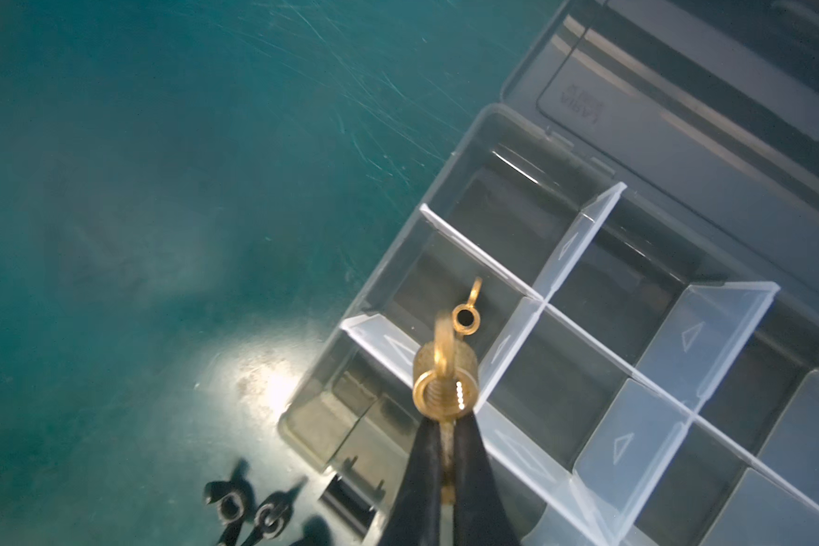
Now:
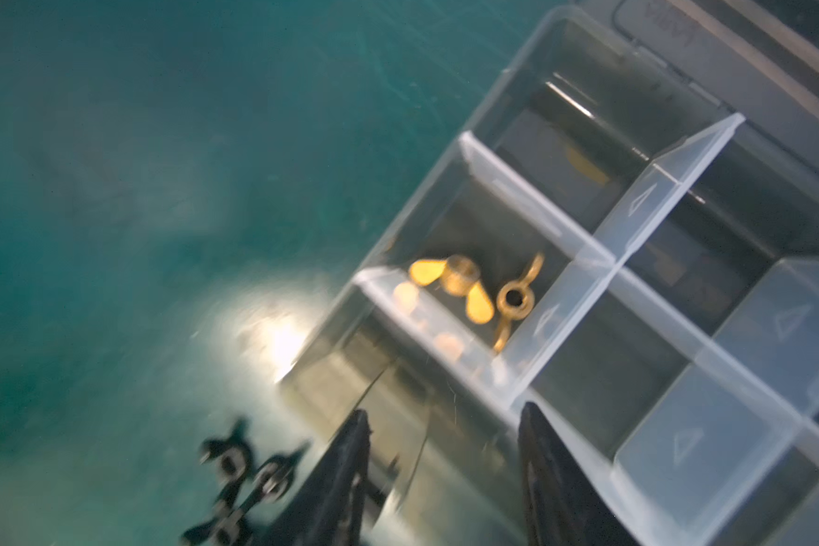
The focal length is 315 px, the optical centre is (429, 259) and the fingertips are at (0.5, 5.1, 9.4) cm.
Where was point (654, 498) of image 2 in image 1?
[600, 494]
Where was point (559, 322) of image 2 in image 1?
[505, 350]
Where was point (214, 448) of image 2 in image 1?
[215, 492]
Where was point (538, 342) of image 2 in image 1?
[492, 368]
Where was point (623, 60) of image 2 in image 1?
[541, 142]
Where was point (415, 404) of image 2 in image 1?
[400, 433]
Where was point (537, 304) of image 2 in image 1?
[498, 333]
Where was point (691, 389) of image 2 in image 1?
[629, 399]
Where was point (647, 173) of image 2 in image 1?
[576, 222]
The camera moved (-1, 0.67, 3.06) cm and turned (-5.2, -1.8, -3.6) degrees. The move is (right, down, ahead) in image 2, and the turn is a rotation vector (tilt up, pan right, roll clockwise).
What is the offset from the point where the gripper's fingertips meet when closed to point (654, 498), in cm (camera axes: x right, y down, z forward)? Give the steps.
Match in image 1: (600, 494)
Lens distortion: small
Without the rotation = (600, 494) rotated by (5.2, 1.8, 3.6) degrees = (588, 465)
Disparity in x = 588 − 654 = -66 px
Pixels from centre = 588 − 429 = 159 px
Depth = (focal length × move right − pixels from centre × move ahead) / disparity = (315 × (-1) − 159 × 3.06) / (-66) = (-315 − 486.54) / (-66) = -801.54 / (-66) = 12.1 cm
Right of the camera ≈ 8.6 cm
Down from the camera ≈ 8.6 cm
From the fingertips = (right, down, depth) − fingertips = (8.6, 8.6, 12.1) − (0.5, 5.1, 9.4) = (8.1, 3.5, 2.7) cm
Would the fingertips close on that exact spot? no
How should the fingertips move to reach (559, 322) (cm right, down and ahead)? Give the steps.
Match in image 1: (505, 350)
Lens distortion: small
Without the rotation = (505, 350) rotated by (5.2, 1.8, 3.6) degrees = (509, 325)
Disparity in x = 509 − 559 = -50 px
Pixels from centre = 509 − 429 = 80 px
Depth = (focal length × move right − pixels from centre × move ahead) / disparity = (315 × (-1) − 80 × 3.06) / (-50) = (-315 − 244.8) / (-50) = -559.8 / (-50) = 11.2 cm
Right of the camera = (x − centre x) × depth / focal length = (559 − 429) × 11.2 / 315 = 4.6 cm
Down from the camera = (y − centre y) × depth / focal length = (322 − 259) × 11.2 / 315 = 2.2 cm
From the fingertips = (right, down, depth) − fingertips = (4.6, 2.2, 11.2) − (0.5, 5.1, 9.4) = (4.1, -2.9, 1.8) cm
Would the fingertips close on that exact spot? no
